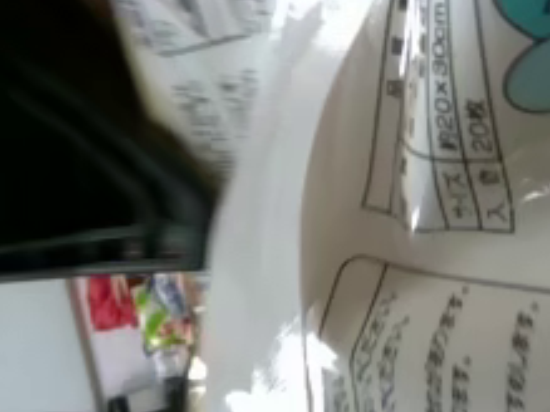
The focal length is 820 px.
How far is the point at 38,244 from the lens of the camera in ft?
0.522

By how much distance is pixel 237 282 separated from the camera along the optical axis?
10.6 cm

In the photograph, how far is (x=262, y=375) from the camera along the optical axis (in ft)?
0.330

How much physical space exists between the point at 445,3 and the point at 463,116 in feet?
0.034

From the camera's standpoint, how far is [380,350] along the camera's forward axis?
0.084 m

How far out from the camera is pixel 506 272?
0.074m

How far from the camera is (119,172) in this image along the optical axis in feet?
0.461

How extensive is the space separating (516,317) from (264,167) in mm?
41

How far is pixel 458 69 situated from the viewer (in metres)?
0.074

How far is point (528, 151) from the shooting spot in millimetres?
71

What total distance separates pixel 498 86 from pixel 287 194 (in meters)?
0.033

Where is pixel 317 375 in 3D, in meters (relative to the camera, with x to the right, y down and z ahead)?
(0.005, 0.019, 0.091)

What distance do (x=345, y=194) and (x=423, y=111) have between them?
0.015m

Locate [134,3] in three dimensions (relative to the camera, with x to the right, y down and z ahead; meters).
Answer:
(-0.021, -0.031, 0.125)

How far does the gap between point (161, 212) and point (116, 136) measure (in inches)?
0.58

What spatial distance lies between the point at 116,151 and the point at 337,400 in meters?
0.068

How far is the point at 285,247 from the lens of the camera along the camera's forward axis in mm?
97

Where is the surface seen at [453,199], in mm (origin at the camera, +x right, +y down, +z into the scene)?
(18, -1, 78)
